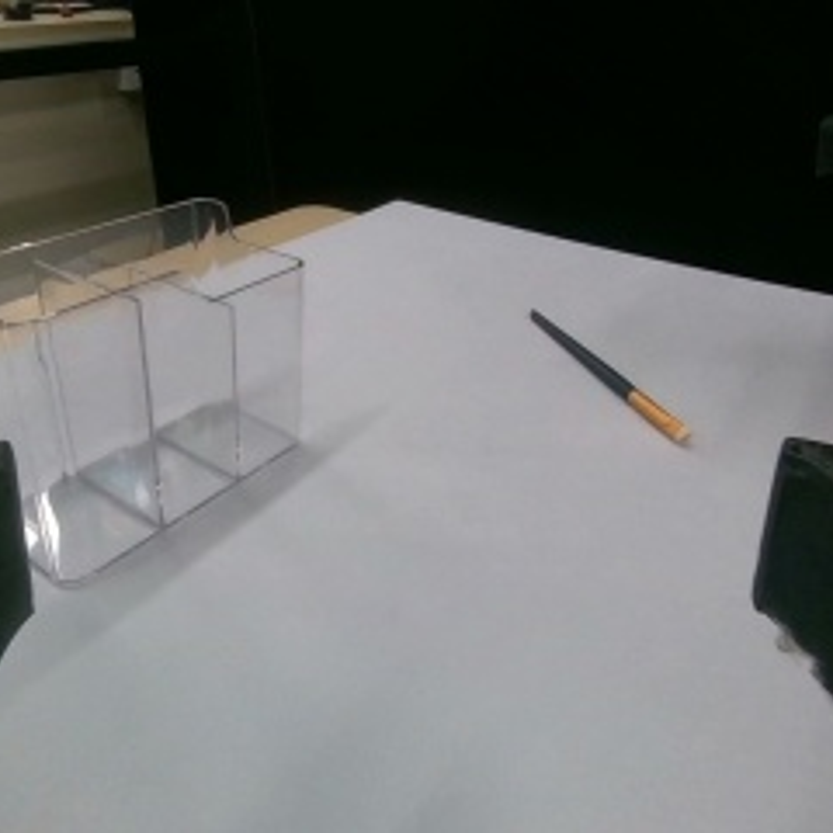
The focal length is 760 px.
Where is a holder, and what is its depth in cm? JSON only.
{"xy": [119, 327], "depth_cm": 23.5}
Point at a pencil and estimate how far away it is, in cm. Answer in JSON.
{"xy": [616, 380], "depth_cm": 38.6}
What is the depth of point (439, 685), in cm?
22.8
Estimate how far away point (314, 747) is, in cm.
21.0
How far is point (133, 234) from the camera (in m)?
0.29
